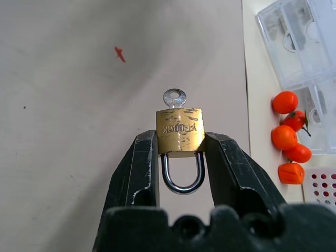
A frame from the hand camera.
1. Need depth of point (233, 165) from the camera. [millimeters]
69 millimeters.
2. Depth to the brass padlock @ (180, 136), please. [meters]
0.099 meters.
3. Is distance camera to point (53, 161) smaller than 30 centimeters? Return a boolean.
True
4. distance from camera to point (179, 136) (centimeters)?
9.9 centimeters.
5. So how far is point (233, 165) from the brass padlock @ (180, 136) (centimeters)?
3.5 centimeters.
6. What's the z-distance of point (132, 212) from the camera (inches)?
2.2 inches.
